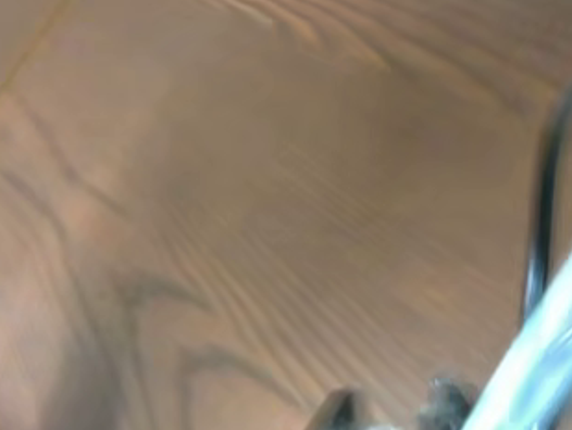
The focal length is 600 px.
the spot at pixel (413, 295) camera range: 28.1 centimeters
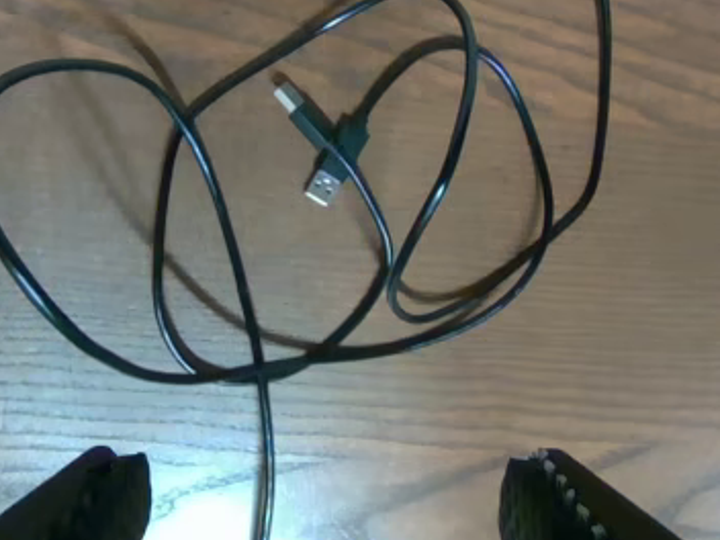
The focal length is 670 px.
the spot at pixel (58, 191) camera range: 27.7 centimeters
